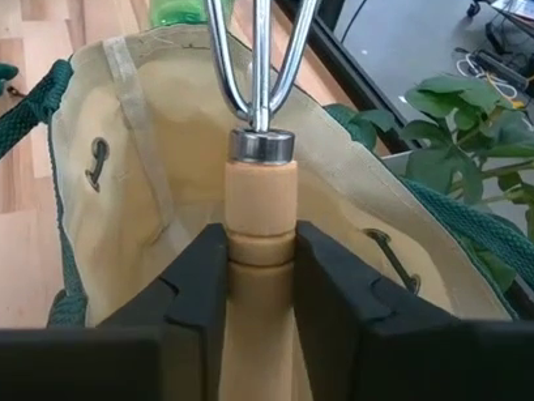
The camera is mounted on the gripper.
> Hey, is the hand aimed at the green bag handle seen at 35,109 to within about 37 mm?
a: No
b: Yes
a
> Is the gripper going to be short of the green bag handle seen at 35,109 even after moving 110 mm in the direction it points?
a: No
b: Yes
a
